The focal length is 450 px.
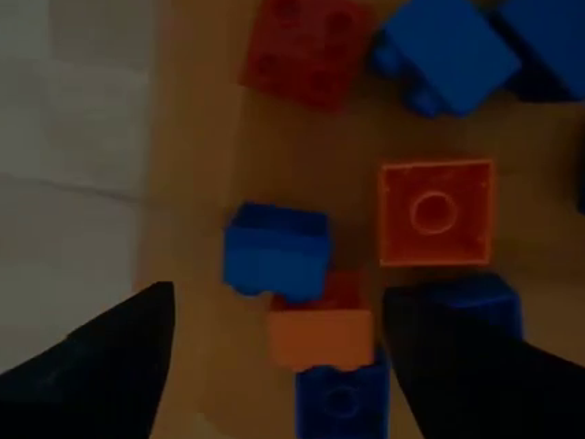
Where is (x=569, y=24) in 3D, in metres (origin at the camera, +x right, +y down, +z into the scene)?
(0.066, -0.047, 0.115)

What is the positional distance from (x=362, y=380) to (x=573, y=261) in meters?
0.083

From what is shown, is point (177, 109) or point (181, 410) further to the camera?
point (181, 410)

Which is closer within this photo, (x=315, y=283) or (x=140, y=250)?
(x=315, y=283)

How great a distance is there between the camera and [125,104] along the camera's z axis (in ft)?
0.521

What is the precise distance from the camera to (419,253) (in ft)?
0.464

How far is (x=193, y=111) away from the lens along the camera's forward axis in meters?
0.158

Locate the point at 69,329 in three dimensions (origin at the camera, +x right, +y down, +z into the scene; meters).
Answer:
(-0.098, 0.048, 0.184)

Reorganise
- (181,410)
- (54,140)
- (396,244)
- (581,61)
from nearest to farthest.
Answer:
(581,61) < (396,244) < (54,140) < (181,410)

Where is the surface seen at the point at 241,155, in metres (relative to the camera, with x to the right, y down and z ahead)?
(-0.019, -0.023, 0.161)

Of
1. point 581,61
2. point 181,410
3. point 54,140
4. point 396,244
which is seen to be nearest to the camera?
point 581,61

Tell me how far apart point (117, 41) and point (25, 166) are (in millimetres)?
63

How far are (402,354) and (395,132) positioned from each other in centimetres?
8.3

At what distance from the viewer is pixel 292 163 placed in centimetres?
16.1

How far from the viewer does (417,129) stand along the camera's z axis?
156 mm

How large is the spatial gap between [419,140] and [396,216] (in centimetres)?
3.1

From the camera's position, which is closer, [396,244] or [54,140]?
[396,244]

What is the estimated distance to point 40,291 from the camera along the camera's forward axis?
0.180 m

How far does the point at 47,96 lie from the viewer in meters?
0.159

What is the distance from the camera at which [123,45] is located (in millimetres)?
153

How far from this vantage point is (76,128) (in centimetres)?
16.2

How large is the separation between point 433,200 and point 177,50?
10.0 cm

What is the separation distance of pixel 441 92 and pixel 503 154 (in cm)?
4.8
